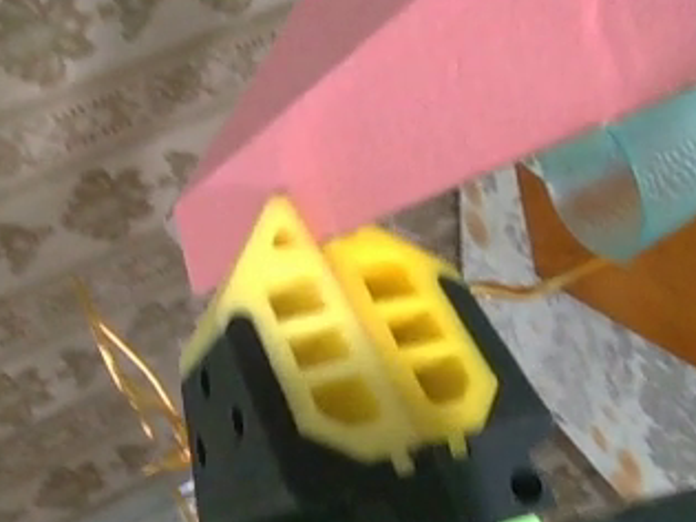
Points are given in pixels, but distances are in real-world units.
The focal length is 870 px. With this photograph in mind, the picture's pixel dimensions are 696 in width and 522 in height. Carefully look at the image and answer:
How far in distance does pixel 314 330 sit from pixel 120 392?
0.65 metres

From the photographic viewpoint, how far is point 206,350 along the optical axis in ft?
0.52

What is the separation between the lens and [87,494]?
822 mm

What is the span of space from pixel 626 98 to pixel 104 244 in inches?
24.08

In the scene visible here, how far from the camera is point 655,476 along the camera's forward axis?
2.231 feet

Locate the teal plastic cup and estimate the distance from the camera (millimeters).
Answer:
(666, 160), 382 millimeters

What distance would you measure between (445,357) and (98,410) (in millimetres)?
665

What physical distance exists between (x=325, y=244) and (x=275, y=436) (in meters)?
0.04

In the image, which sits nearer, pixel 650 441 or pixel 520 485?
pixel 520 485

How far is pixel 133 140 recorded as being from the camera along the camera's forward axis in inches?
24.48

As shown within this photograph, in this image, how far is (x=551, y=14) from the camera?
0.320 ft

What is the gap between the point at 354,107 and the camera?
0.14 meters

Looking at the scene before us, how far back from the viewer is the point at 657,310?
1.803 ft

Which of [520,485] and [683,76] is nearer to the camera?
[683,76]

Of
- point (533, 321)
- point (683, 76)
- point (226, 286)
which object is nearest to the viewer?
point (683, 76)

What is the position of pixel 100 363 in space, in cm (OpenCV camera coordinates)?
(-21.2, 8.8, 73.1)

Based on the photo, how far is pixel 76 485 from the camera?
0.81m

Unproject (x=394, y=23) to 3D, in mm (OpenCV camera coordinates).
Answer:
(7, -34, 125)
